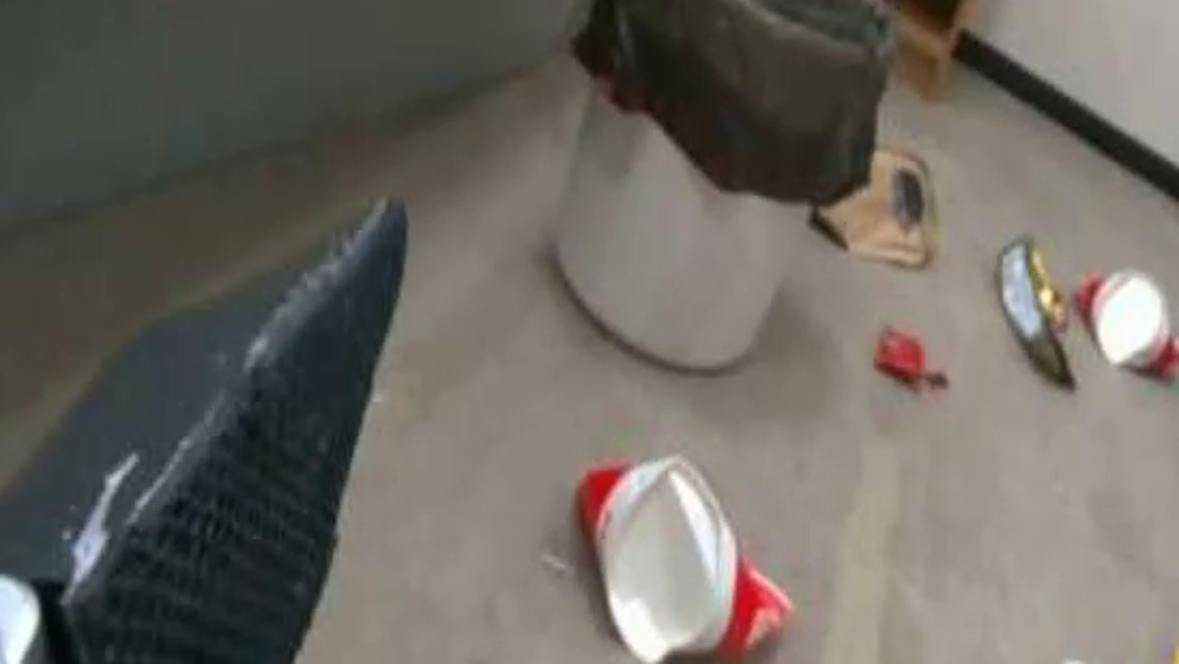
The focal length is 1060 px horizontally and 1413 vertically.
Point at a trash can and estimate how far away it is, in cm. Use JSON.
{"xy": [737, 48], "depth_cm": 78.1}
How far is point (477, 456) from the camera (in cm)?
72.6
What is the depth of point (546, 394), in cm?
80.5
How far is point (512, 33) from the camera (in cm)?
115.3
